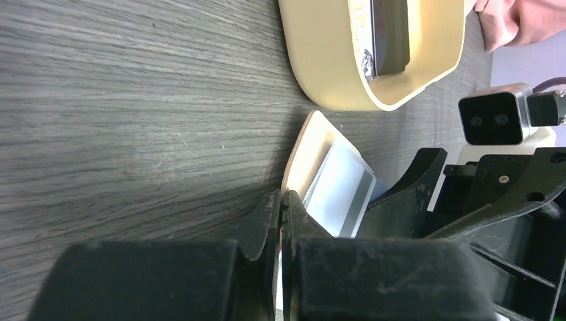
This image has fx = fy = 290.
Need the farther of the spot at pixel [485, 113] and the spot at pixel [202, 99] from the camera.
the spot at pixel [485, 113]
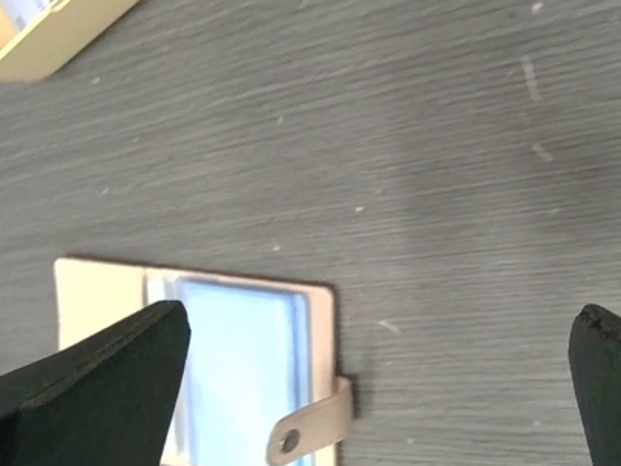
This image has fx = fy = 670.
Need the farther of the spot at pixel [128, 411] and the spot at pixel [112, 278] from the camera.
the spot at pixel [112, 278]
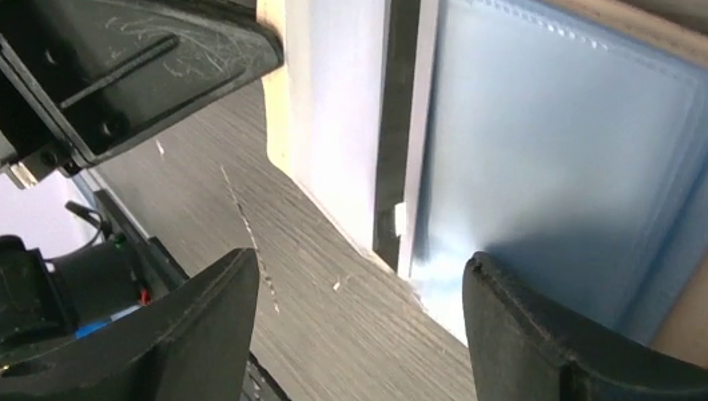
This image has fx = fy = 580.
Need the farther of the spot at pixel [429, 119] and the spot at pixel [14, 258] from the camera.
the spot at pixel [14, 258]
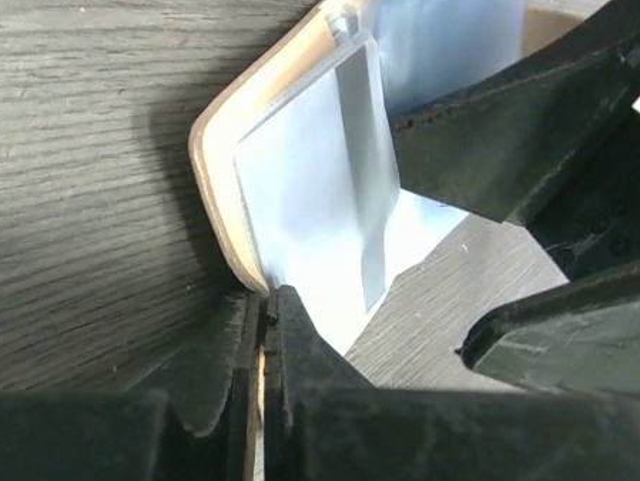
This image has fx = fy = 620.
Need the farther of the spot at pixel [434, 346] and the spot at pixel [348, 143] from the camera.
the spot at pixel [434, 346]
